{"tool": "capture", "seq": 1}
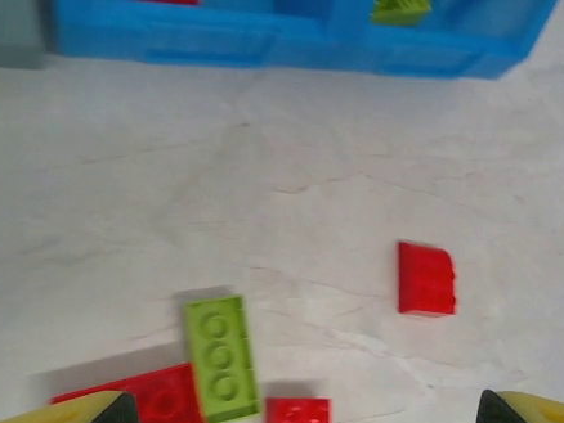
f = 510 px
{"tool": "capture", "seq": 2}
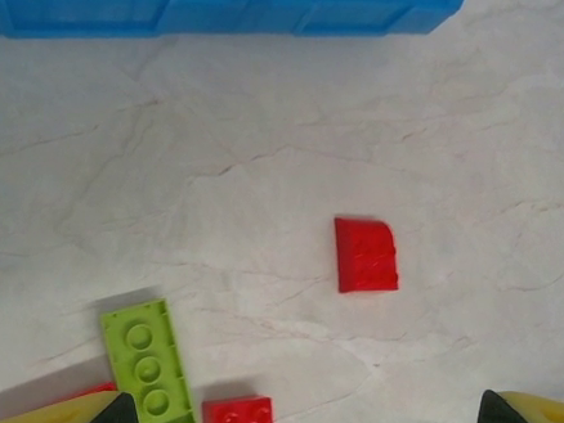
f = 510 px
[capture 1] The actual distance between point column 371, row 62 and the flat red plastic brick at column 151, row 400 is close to 240 mm.
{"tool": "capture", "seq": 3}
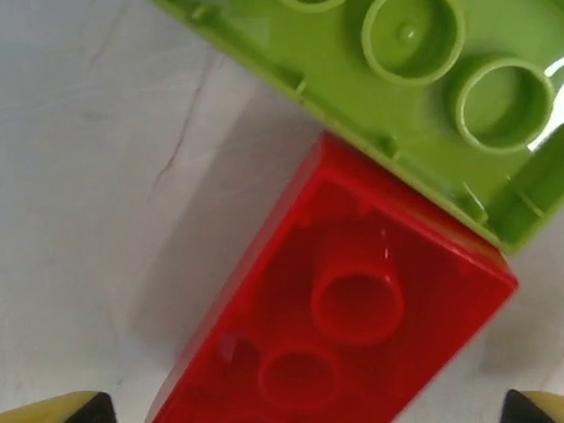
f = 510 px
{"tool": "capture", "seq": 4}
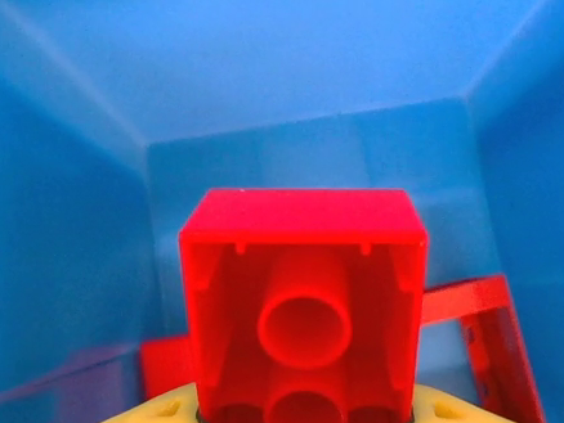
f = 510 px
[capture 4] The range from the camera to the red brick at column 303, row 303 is 68 mm.
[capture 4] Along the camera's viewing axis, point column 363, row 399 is 71 mm out.
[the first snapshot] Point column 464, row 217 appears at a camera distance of 363 mm.
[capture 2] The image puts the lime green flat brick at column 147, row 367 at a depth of 243 mm.
